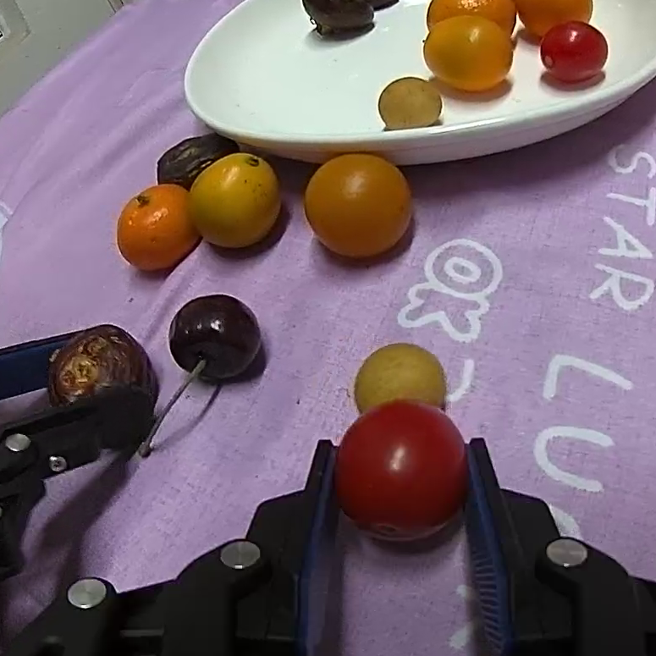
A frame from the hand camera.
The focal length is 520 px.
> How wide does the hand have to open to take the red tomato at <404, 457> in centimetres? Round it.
3 cm
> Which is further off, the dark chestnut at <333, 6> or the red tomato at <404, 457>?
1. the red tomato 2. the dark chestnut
2.
